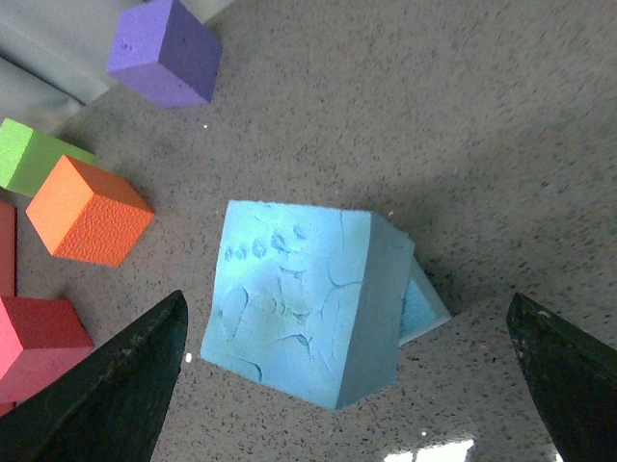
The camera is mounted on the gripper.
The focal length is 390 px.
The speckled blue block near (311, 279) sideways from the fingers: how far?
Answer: left: 0.009 metres
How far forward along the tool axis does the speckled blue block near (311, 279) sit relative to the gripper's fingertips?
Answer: about 0.022 metres
